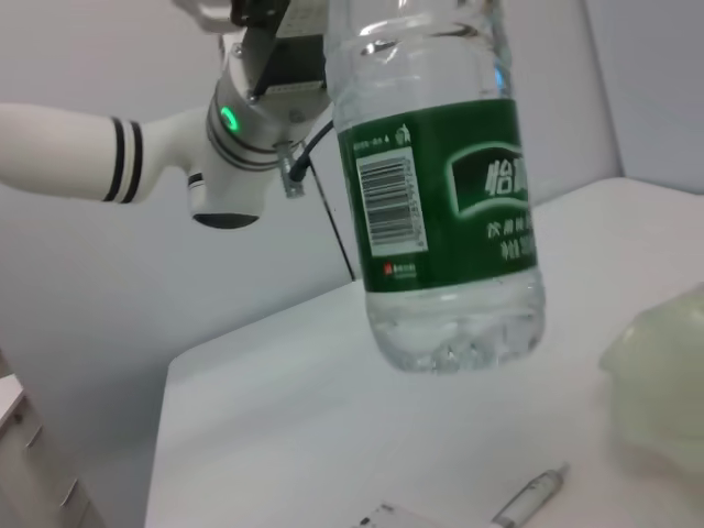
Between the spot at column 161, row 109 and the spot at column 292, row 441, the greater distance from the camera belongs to the spot at column 161, row 109.
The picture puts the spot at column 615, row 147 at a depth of 0.83 m.
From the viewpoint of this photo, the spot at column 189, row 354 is 0.77 m away.
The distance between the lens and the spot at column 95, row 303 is 0.75 m.
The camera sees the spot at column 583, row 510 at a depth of 0.37 m.
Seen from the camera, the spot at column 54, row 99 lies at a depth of 0.69 m.
